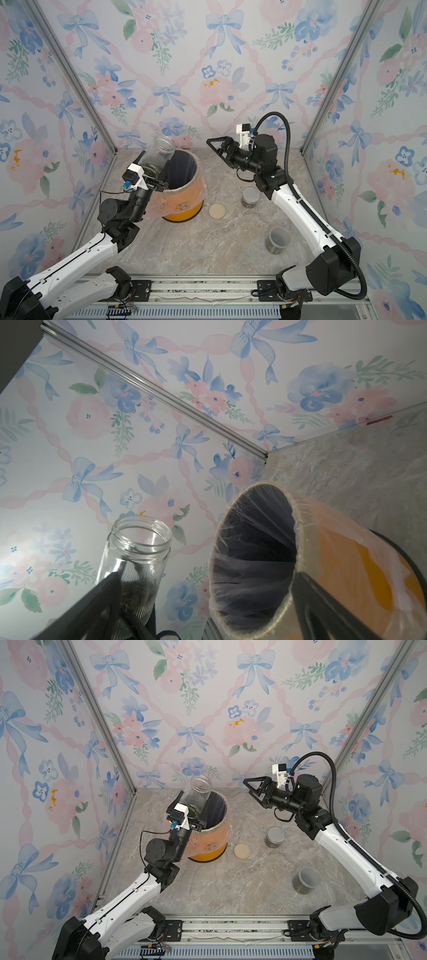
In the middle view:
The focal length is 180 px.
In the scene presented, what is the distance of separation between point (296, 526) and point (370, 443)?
38.8cm

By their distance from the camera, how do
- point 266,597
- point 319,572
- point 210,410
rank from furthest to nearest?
point 210,410 > point 266,597 > point 319,572

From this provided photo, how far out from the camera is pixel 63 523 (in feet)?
1.882

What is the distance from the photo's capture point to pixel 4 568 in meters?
0.517

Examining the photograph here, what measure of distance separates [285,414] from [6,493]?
885mm

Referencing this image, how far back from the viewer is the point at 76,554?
1.921 feet

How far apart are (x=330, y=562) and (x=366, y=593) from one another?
0.215 feet

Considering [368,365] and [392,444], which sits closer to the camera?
[368,365]

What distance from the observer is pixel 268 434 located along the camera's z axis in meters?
0.735

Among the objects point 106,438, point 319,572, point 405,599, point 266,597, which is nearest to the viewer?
point 319,572

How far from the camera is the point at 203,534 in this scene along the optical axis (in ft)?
2.493

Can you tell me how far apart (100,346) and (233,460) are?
2.092 ft

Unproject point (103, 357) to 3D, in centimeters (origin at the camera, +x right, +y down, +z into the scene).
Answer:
(-39.8, -41.7, 64.6)

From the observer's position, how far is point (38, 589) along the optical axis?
1.797 feet

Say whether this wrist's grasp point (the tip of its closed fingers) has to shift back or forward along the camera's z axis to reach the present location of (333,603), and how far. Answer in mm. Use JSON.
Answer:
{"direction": "back", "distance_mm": 25}

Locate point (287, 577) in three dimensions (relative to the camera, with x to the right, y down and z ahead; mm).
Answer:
(146, 180, 355)

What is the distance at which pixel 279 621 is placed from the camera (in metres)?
0.194

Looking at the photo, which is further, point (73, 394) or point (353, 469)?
point (73, 394)

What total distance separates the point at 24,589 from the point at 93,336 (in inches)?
30.61

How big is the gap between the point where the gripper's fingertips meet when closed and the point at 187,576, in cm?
71.7

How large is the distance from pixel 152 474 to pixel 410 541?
707 millimetres

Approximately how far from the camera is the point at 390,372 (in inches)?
14.44

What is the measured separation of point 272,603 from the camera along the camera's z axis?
0.327m

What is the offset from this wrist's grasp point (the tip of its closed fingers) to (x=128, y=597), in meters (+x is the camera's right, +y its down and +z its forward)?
(-0.093, 0.071, 0.102)

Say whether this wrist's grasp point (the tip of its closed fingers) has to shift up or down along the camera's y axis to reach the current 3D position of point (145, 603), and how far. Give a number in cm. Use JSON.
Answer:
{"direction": "down", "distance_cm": 8.3}

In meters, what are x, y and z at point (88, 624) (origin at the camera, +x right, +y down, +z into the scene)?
(-0.048, 0.052, 0.068)
